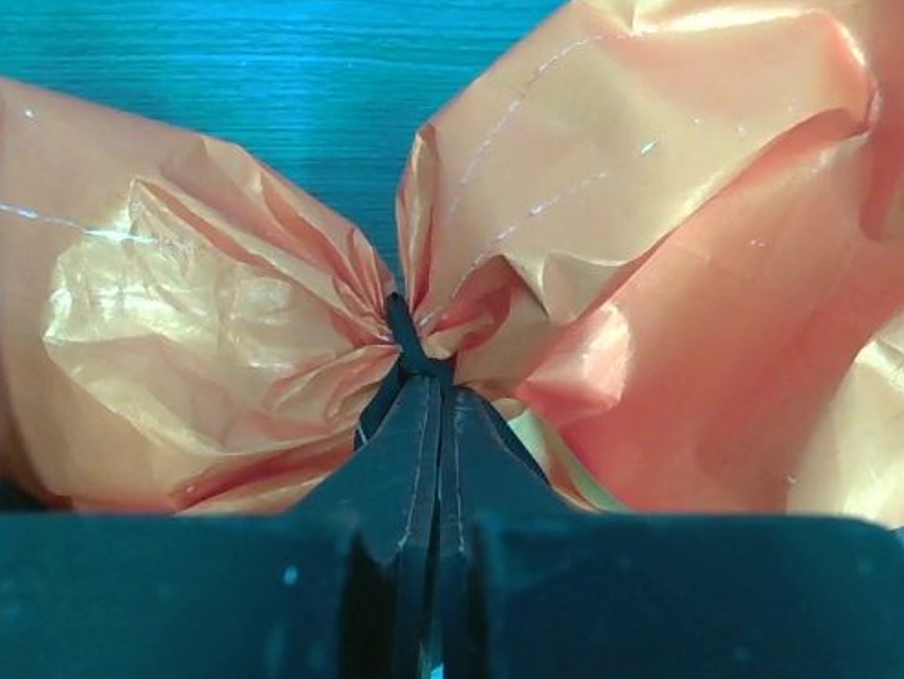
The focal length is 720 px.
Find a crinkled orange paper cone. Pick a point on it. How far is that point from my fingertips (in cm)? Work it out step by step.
Where the fingertips would meet: pixel (440, 405), depth ≈ 14.9 cm
Crinkled orange paper cone: pixel (118, 320), depth ≈ 14.8 cm
Ahead = object depth - fingertip depth = 14.8 - 14.9 = -0.1 cm
Right of the fingertips ≈ -6.7 cm
Down from the fingertips ≈ -1.8 cm
Distance = √(ahead² + right² + down²) = √((-0.1)² + (-6.7)² + (-1.8)²) = 6.9 cm
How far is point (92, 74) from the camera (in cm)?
22.3
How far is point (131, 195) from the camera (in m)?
0.148
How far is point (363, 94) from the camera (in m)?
0.233
